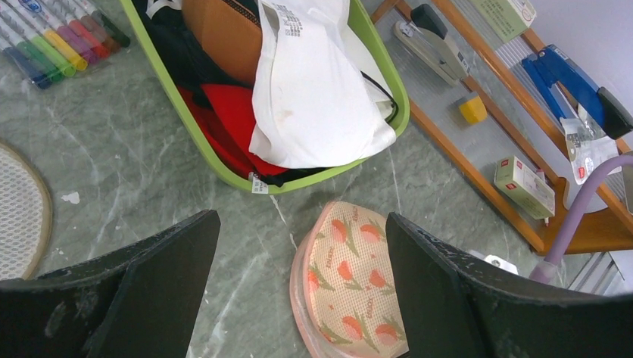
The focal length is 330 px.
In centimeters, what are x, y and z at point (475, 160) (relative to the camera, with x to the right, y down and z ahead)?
(28.3, -3.4, 57.9)

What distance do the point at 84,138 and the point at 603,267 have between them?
36.53 inches

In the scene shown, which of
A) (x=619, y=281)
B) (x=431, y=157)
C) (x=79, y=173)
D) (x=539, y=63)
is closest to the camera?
(x=79, y=173)

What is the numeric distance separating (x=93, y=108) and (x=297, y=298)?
11.01 inches

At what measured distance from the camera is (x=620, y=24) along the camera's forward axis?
0.57m

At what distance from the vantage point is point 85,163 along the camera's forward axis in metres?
0.30

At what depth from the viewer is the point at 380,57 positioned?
1.399 ft

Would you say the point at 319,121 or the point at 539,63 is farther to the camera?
the point at 539,63

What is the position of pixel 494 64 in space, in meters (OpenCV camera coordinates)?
(0.216, -0.138, 0.394)

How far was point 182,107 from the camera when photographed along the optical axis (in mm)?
278

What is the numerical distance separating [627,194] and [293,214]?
47.5cm

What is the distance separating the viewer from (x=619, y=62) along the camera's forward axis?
23.20 inches

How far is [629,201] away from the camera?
456 mm

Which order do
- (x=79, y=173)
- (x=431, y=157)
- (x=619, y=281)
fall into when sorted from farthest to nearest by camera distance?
(x=619, y=281), (x=431, y=157), (x=79, y=173)

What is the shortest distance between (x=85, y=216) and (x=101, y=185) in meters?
0.03

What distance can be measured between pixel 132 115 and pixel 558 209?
2.284 feet

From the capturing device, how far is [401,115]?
412mm

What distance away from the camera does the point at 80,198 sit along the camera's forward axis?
294 millimetres

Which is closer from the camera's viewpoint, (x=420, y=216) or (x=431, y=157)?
(x=420, y=216)

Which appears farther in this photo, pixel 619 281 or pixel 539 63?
pixel 619 281

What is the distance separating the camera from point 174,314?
10.5cm

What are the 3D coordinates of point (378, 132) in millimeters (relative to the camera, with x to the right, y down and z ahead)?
(69, -52, 361)

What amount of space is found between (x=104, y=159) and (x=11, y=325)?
30.7 centimetres
